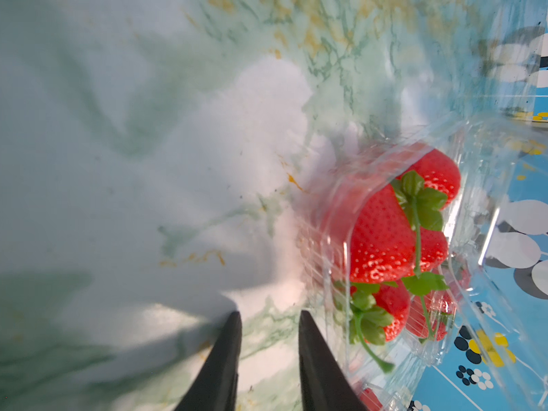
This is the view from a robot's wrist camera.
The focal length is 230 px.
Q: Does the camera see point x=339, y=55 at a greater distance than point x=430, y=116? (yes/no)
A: no
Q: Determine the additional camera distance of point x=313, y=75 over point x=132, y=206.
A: I'd say 2.6 centimetres.
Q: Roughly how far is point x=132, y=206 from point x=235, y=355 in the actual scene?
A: Best guess: 6.4 centimetres.
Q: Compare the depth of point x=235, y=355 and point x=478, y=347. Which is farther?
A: My answer is point x=478, y=347.
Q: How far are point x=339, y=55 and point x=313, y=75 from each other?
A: Around 1.6 centimetres.
